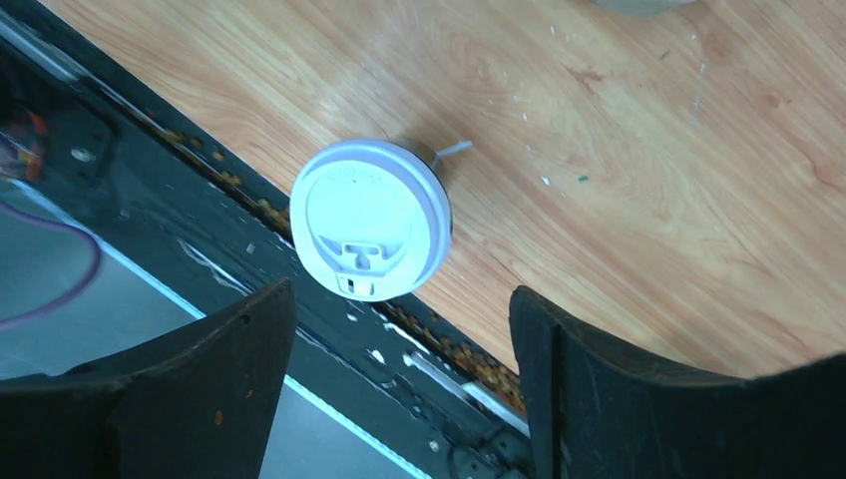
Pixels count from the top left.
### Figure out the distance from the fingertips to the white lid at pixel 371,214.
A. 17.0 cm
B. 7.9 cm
B

